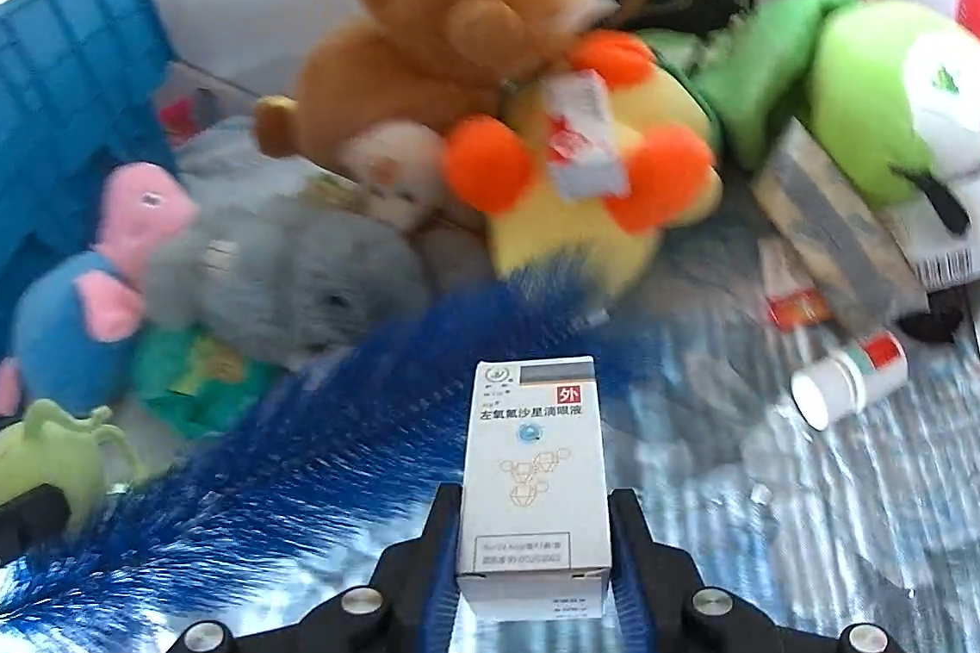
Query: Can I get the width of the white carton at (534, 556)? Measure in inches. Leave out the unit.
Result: 1.2
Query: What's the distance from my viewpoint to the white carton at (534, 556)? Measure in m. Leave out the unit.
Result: 0.098
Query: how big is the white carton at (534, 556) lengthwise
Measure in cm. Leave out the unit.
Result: 6.1
